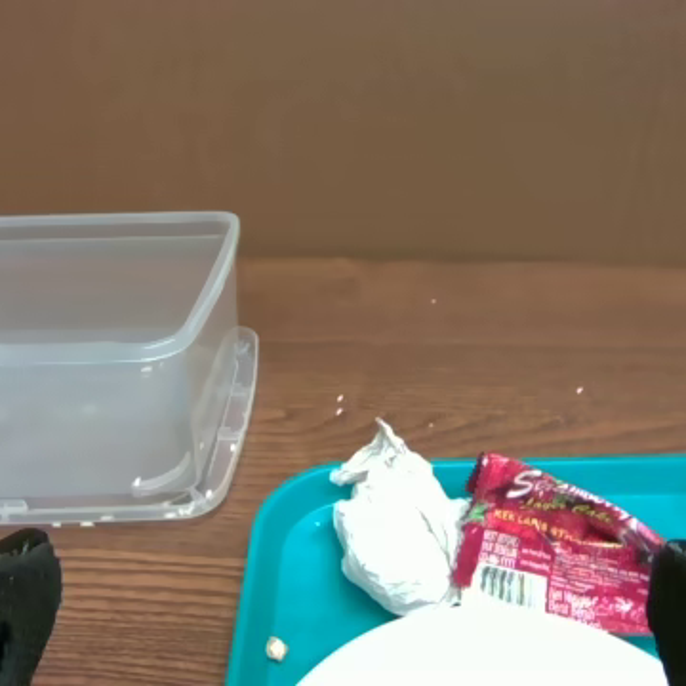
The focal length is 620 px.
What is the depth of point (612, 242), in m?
0.591
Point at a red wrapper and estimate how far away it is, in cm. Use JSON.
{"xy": [555, 553], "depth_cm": 26.6}
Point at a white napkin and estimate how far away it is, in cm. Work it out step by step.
Location: (399, 517)
Opposite edges: (334, 471), (450, 577)
Span in pixels = √((450 - 334)² + (577 - 471)²) = 157 px
Actual span ≈ 7.2 cm
Distance from the camera = focal length × actual span / span in pixels = 620 × 7.2 / 157 = 28.4 cm
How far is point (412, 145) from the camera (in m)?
0.561
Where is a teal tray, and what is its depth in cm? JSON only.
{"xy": [679, 492], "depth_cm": 32.7}
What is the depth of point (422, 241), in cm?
60.7
